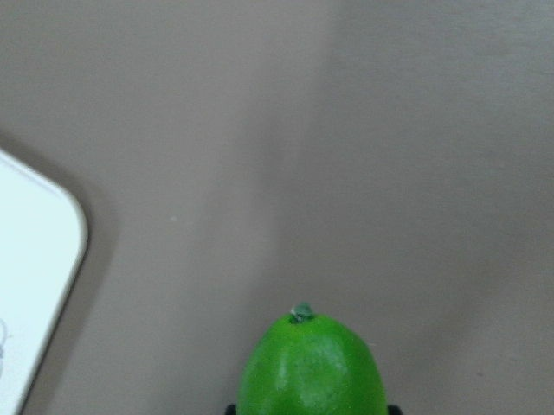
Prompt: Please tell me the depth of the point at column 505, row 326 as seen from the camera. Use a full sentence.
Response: From the viewpoint of this photo, the point at column 505, row 326 is 0.209 m away.

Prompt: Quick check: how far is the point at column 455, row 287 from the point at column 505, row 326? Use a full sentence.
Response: In the real scene, the point at column 455, row 287 and the point at column 505, row 326 are separated by 0.031 m, point to point.

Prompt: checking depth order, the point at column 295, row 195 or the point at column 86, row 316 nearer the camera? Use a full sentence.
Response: Of the point at column 295, row 195 and the point at column 86, row 316, the lower depth value goes to the point at column 295, row 195.

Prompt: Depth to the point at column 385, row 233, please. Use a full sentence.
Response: The z-distance from the camera to the point at column 385, row 233 is 0.221 m.

